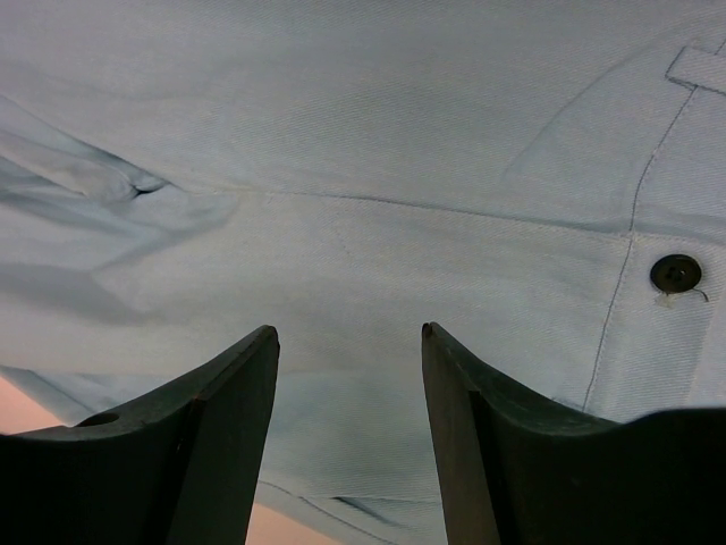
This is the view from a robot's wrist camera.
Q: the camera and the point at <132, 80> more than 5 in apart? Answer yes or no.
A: yes
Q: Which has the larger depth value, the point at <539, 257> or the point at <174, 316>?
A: point at <174, 316>
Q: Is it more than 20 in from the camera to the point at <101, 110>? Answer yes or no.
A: no
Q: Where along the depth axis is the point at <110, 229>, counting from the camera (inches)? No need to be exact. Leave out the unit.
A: 12
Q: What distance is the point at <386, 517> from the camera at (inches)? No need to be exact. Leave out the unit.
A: 11
